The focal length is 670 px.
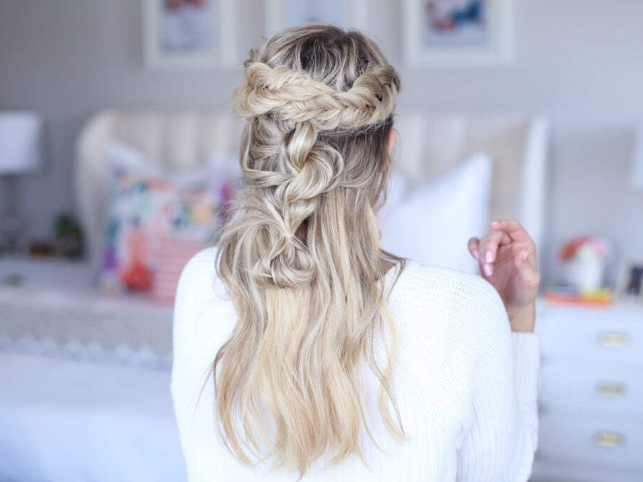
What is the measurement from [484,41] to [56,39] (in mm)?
2174

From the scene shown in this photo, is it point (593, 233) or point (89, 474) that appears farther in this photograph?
point (593, 233)

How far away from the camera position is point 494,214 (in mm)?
2618

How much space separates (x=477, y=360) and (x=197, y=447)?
46 cm

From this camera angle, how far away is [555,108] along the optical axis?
2.62 m

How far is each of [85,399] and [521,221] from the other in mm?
1661

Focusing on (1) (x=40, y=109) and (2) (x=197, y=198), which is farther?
(1) (x=40, y=109)

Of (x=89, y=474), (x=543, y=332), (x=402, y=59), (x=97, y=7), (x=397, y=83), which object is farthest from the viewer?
(x=97, y=7)

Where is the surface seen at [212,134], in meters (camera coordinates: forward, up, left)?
(3.02, 0.48, 0.49)

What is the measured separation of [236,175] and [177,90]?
761 millimetres

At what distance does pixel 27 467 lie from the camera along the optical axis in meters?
1.58

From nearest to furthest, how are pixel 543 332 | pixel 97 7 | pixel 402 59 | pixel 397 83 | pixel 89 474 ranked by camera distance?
pixel 397 83, pixel 89 474, pixel 543 332, pixel 402 59, pixel 97 7

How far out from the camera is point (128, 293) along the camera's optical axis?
8.69 ft

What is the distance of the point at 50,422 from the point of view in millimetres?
1554

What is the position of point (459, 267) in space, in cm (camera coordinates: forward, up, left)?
(229, -9, -47)

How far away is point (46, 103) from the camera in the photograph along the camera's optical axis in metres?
3.52

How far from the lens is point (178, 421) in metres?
1.09

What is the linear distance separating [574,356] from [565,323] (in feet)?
0.38

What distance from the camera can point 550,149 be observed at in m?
2.65

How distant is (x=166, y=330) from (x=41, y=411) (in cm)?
56

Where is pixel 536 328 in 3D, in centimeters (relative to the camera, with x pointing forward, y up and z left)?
(232, -30, -74)

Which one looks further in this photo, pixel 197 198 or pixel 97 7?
pixel 97 7

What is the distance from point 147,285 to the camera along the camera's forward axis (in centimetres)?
260
